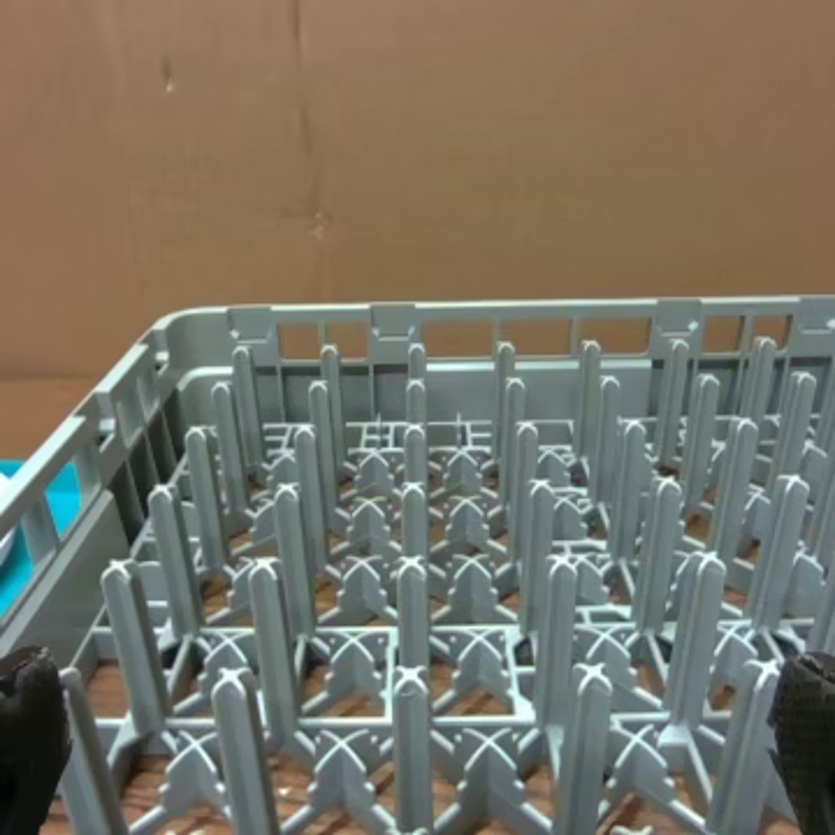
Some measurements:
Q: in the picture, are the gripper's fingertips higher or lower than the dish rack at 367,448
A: lower
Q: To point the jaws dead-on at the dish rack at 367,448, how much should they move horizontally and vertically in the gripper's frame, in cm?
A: left: 3.7 centimetres and down: 15.3 centimetres
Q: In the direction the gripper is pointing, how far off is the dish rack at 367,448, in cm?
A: 36.5 centimetres
